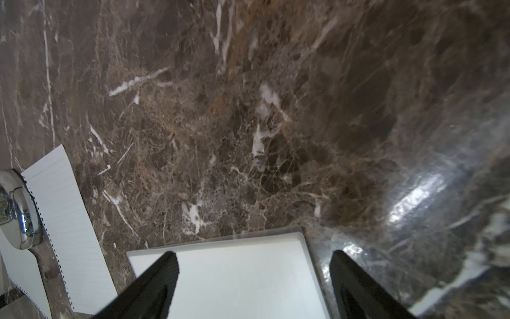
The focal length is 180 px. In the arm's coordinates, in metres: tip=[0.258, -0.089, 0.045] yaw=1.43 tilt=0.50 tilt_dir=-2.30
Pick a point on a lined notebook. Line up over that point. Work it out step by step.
Lined notebook: pixel (52, 185)
Spot straight below the gripper: (276, 225)
Gap right in the picture ≈ -0.354 m
Gap up in the picture ≈ -0.025 m (measured in the arm's xy plane; from this camera angle, the point appears above the landing spot)
Picture right, in the arm's axes = (cos(yaw), sin(yaw)) = (cos(1.43), sin(1.43)) = (0.140, 0.990)
Picture up, in the arm's axes = (-sin(yaw), cos(yaw)) = (-0.990, 0.140)
Move = gap right × picture right + gap up × picture up = -0.354 × (0.140, 0.990) + (-0.025) × (-0.990, 0.140) = (-0.025, -0.354) m
Goal = tip + move = (0.258, -0.089) + (-0.025, -0.354) = (0.233, -0.443) m
Distance to move = √((-0.025)² + (-0.354)²) = 0.355 m
Lined up already (within 0.02 m)? 0.355 ≥ 0.02, so no
